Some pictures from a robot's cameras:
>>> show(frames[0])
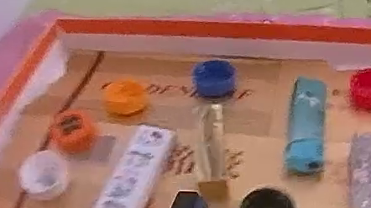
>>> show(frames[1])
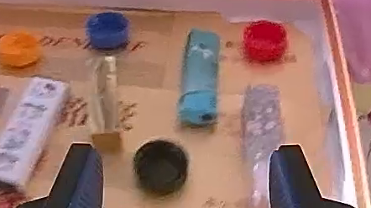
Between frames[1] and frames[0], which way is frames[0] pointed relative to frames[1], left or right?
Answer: Left
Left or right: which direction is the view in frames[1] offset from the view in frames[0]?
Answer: Right
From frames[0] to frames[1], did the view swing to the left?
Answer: No
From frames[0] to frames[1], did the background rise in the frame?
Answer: Yes
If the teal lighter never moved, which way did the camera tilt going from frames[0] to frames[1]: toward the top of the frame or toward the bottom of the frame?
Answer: Toward the bottom of the frame
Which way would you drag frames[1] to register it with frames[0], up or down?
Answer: Down
